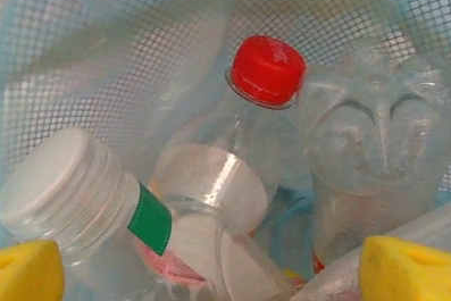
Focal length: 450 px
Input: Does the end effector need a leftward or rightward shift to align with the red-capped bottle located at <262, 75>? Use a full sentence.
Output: Aligning the TCP with the red-capped bottle located at <262, 75> requires a shift to the right.
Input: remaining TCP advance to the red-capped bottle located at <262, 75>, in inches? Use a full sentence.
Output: Ignoring sideways offset, the red-capped bottle located at <262, 75> is ahead of the fingertips along the tool axis by 4.0 inches.
